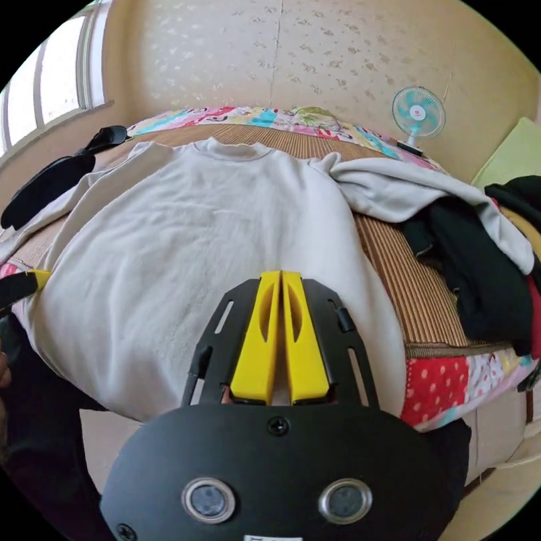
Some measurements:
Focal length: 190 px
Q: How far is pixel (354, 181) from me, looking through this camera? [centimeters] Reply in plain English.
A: Looking through the camera, pixel (354, 181) is about 25.1cm away.
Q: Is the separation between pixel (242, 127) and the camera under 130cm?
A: Yes
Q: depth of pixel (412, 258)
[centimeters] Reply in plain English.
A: In camera coordinates, pixel (412, 258) has a depth of 21.6cm.
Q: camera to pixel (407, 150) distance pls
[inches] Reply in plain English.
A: Pixel (407, 150) has a depth from the camera of 35.2in.
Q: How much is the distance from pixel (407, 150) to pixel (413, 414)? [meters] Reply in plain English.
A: A string stretched from pixel (407, 150) to pixel (413, 414) would measure 1.445m.
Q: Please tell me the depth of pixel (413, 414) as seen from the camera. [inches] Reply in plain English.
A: The camera sees pixel (413, 414) at a depth of 3.9in.
